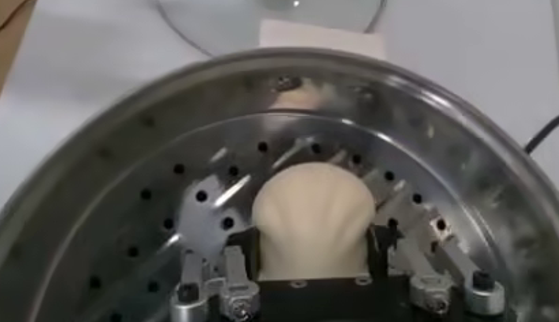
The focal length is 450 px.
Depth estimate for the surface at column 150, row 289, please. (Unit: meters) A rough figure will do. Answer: Approximately 0.26 m.
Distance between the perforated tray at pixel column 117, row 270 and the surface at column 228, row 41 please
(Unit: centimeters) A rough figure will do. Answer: Approximately 28 cm.
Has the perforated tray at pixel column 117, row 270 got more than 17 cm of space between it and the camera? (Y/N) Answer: Y.
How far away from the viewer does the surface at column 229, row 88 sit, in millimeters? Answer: Approximately 234 mm.
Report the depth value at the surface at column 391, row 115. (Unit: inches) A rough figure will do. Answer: Approximately 10 in.
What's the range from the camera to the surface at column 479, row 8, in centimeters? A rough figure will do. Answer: Approximately 51 cm.
